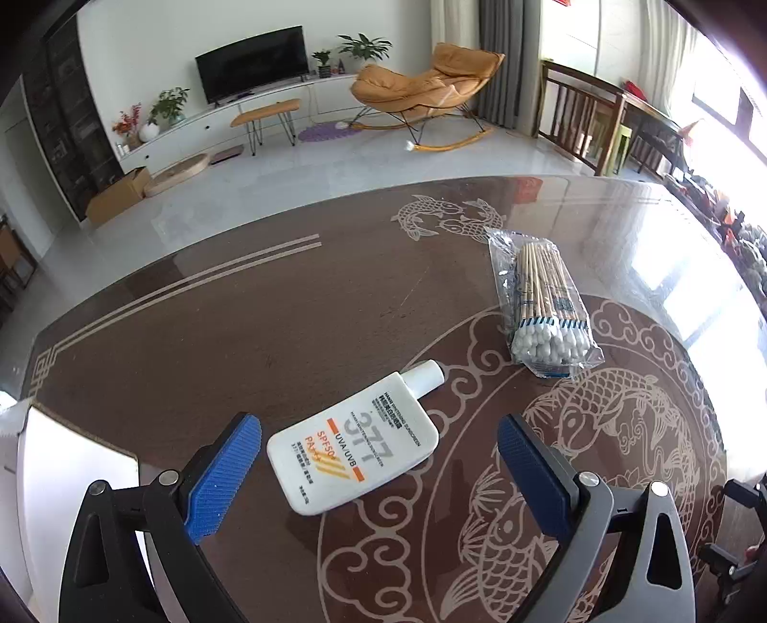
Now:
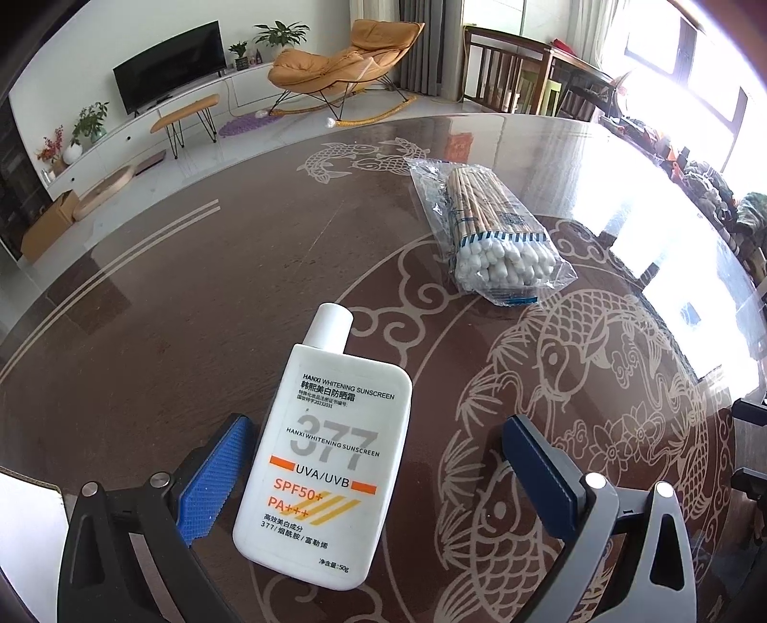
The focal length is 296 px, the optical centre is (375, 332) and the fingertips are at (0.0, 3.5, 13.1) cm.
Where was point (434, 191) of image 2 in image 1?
[505, 265]
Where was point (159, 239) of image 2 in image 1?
[259, 261]
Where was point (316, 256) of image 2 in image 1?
[406, 311]
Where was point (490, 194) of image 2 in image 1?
[550, 276]
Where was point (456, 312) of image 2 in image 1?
[507, 375]
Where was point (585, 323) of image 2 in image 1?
[604, 397]
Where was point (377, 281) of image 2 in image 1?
[452, 341]
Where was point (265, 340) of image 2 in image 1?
[363, 374]
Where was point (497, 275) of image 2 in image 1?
[542, 353]
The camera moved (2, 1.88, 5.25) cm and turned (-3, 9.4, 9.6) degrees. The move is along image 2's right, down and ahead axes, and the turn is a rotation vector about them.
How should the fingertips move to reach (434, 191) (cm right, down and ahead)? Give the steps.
Same point in image 1: (505, 265)
Lens distortion: too large to triangulate
Depth ≈ 20.6 cm
Right of the camera ≈ 4.5 cm
Down from the camera ≈ -10.8 cm
From the fingertips = (right, down, depth) - fingertips = (4.5, -10.8, 20.6) - (0.0, 3.5, 13.1) = (4.5, -14.3, 7.5) cm
Between the fingers? no
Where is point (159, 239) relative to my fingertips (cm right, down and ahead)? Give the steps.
Same point in image 1: (259, 261)
Lens distortion: too large to triangulate
Depth ≈ 20.3 cm
Right of the camera ≈ -19.3 cm
Down from the camera ≈ -8.3 cm
From the fingertips = (right, down, depth) - fingertips = (-19.3, -8.3, 20.3) - (0.0, 3.5, 13.1) = (-19.3, -11.8, 7.2) cm
Between the fingers? no
